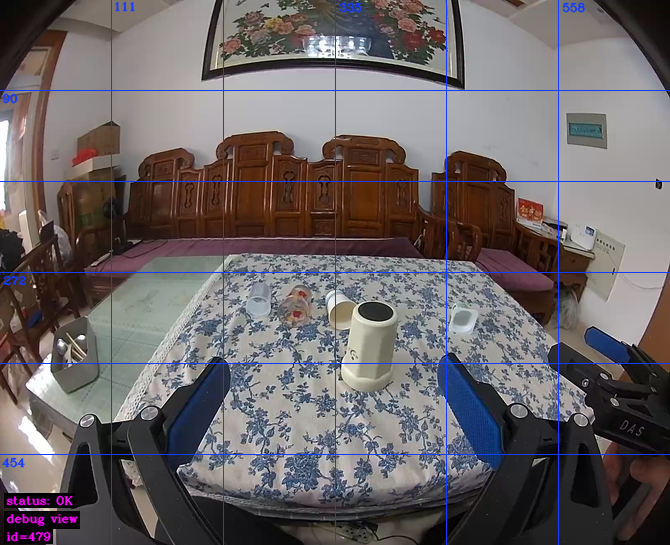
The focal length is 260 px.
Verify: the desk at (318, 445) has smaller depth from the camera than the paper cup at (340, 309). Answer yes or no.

Yes.

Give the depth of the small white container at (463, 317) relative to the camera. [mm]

Approx. 551 millimeters.

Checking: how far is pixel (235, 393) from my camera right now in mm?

Approx. 385 millimeters.

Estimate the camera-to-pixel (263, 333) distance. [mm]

Approx. 539 millimeters.

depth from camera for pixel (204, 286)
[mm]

Approx. 702 millimeters.

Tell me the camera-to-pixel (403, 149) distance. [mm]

Approx. 1480 millimeters.

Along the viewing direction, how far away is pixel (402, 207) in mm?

Approx. 1545 millimeters.

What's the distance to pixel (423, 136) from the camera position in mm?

Approx. 1438 millimeters.

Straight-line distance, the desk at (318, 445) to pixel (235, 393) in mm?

Approx. 167 millimeters.

